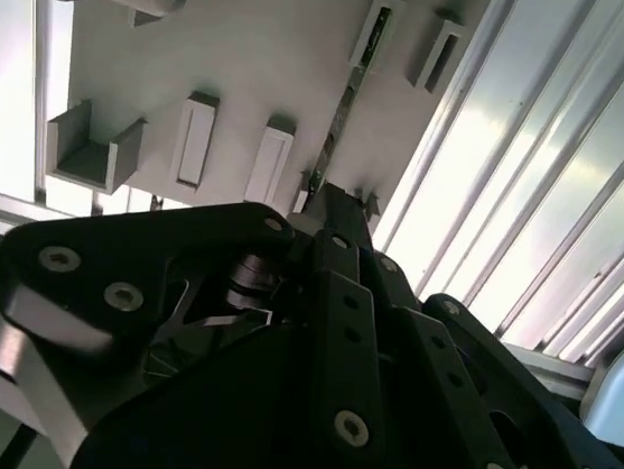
The surface at (x=615, y=425) lies at a distance from the ram at (x=343, y=104) of about 337 mm.
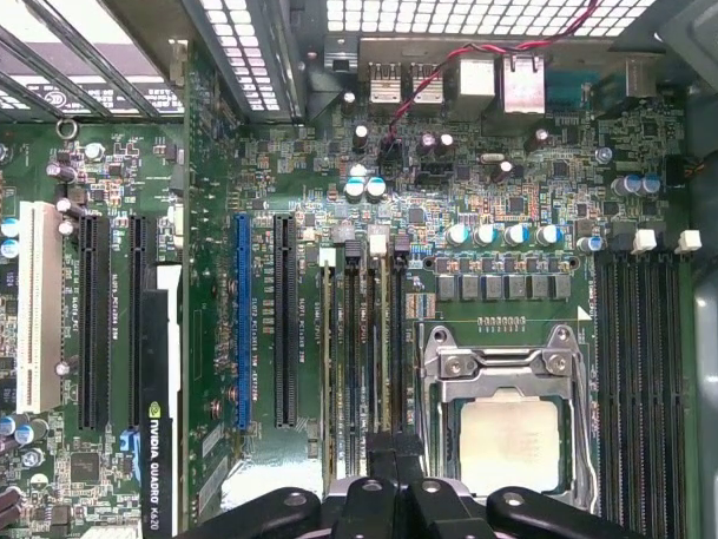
The surface at (x=599, y=471) lies at a distance from the CPU socket at (x=504, y=421) of about 51 mm.
